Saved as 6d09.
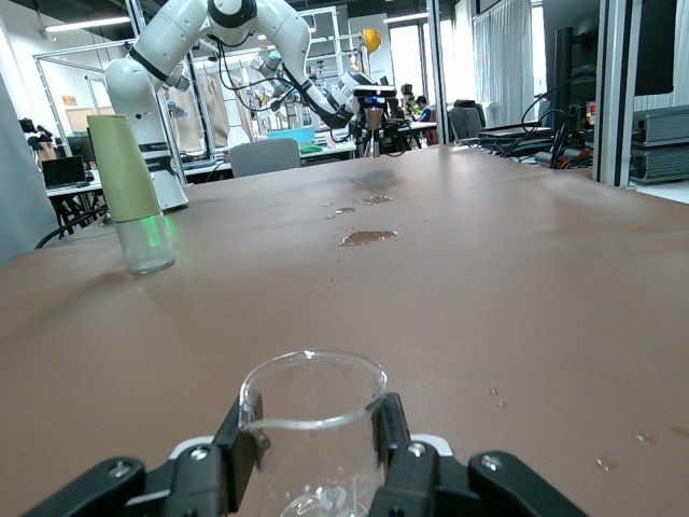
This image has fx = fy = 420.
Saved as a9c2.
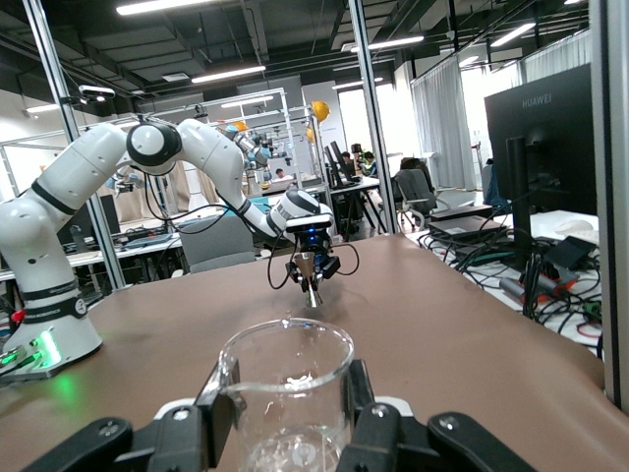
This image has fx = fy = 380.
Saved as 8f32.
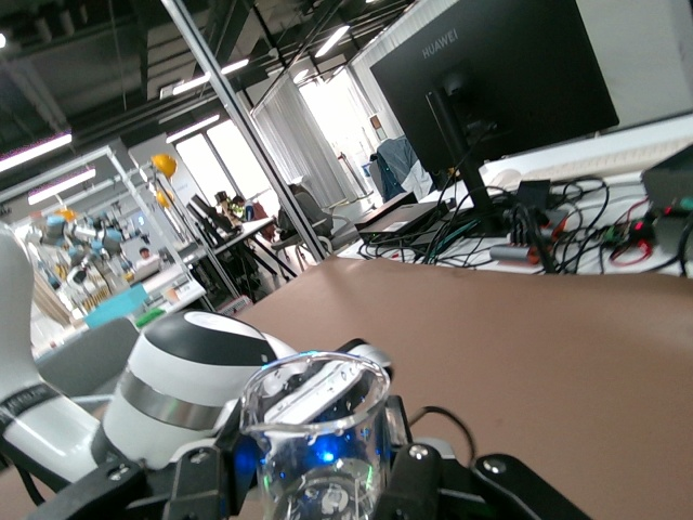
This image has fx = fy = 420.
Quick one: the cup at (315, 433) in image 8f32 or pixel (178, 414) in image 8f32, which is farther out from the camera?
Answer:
Pixel (178, 414) in image 8f32.
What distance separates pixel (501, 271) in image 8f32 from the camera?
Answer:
Approximately 28.5 inches.
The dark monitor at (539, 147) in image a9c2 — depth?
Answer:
Approximately 36.4 inches.
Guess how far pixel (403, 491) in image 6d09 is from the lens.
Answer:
Approximately 3.6 inches.
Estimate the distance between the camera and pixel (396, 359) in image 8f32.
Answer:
Approximately 25.1 inches.
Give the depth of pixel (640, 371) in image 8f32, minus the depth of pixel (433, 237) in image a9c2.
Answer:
-37.0 inches.
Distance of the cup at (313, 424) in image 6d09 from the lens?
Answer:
Approximately 4.9 inches.
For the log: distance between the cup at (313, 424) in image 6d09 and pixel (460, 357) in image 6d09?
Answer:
Approximately 8.3 inches.
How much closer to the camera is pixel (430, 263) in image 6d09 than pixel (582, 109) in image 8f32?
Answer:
8.4 inches.
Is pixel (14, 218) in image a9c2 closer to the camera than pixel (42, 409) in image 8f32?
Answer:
No.
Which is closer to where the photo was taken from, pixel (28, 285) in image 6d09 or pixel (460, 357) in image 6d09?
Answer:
Pixel (460, 357) in image 6d09.
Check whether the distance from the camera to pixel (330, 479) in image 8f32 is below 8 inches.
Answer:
Yes.
